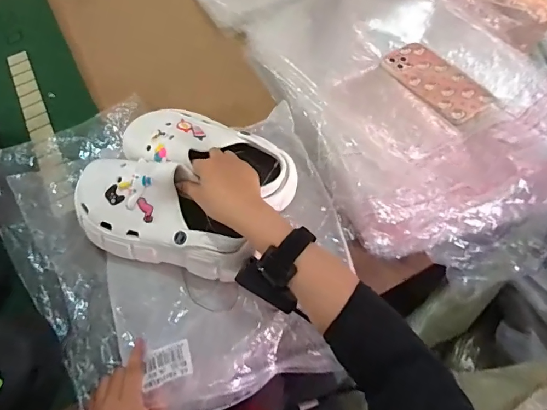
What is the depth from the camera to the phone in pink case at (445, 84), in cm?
62.0
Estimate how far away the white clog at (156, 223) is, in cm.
51.9
